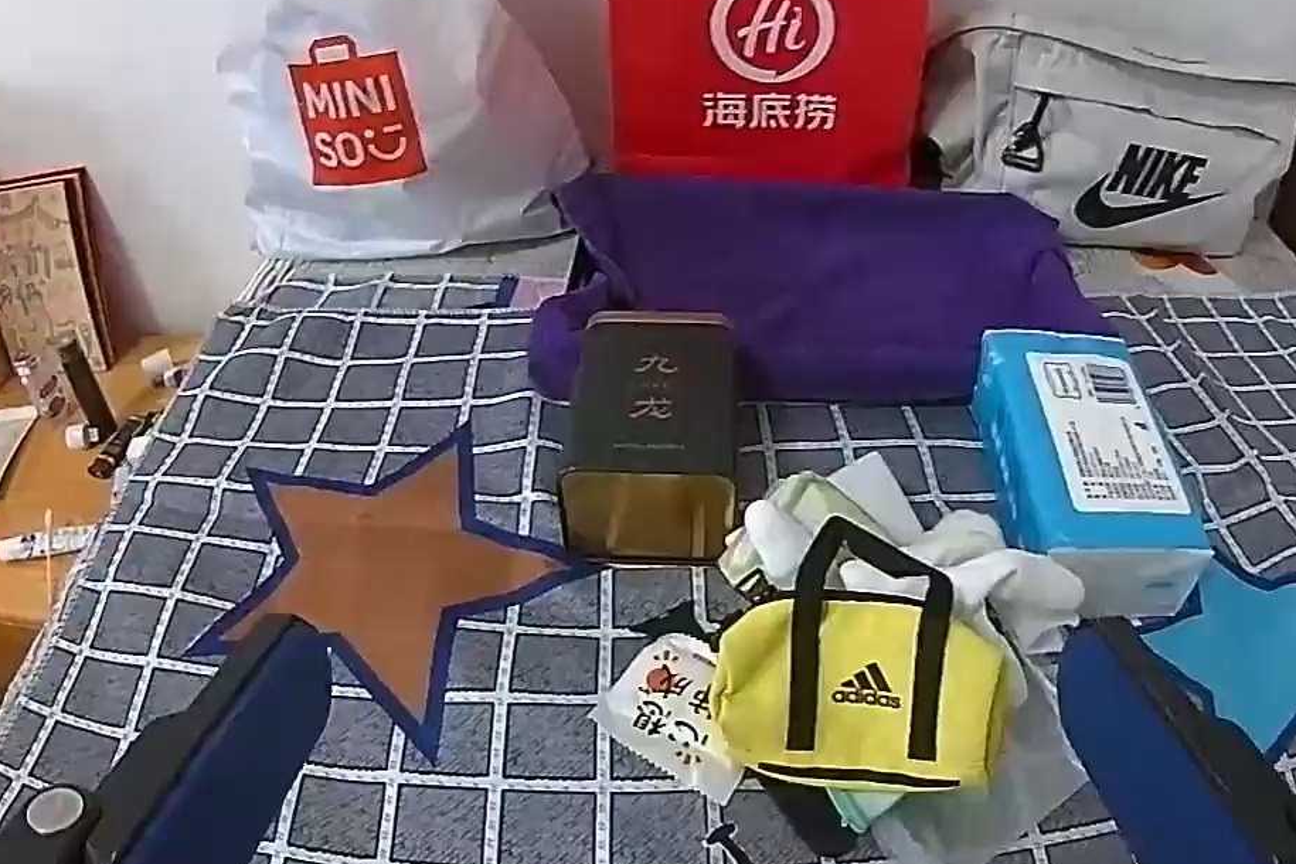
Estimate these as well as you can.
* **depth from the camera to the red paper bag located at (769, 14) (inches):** 22.3
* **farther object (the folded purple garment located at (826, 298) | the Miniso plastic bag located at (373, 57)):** folded purple garment
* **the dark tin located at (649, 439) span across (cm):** 7.7
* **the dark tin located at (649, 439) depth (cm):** 38.5
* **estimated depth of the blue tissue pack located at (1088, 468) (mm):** 382
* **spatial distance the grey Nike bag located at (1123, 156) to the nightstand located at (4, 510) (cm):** 101.5
